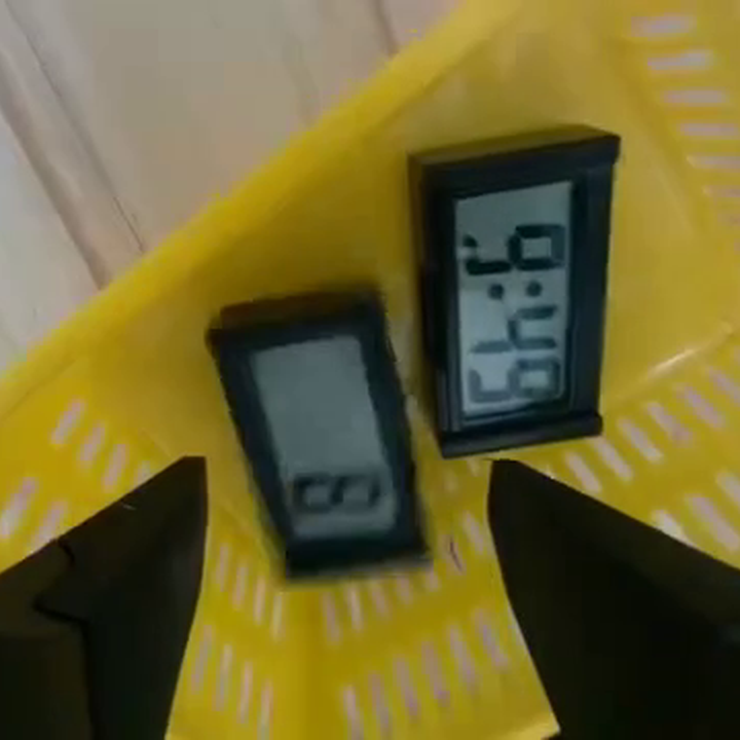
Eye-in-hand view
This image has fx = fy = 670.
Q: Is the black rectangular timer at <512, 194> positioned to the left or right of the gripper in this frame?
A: right
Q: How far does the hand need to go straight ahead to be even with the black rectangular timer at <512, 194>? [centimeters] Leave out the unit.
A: 3.0
